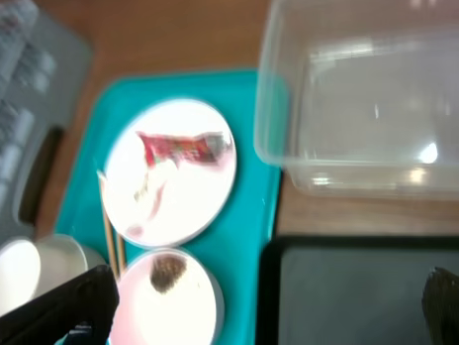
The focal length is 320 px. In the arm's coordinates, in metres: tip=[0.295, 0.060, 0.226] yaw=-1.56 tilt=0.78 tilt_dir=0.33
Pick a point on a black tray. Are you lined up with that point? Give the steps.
Black tray: at (340, 286)
Spot straight below the gripper: (340, 272)
Error right in the image: about -0.001 m
Error up in the image: about -0.012 m
Image right, in the arm's axes = (cos(yaw), sin(yaw)) = (cos(-1.56), sin(-1.56)) = (0.011, -1.000)
Image up, in the arm's axes = (-sin(yaw), cos(yaw)) = (1.000, 0.011)
Move = error right * image right + error up * image up = -0.001 * (0.011, -1.000) + (-0.012) * (1.000, 0.011) = (-0.012, 0.001) m
Goal = tip + move = (0.295, 0.060) + (-0.012, 0.001) = (0.283, 0.061) m
Length of the move = sqrt((-0.012)^2 + 0.001^2) = 0.012 m
Lined up (within 0.02 m)? 0.012 < 0.02, so yes
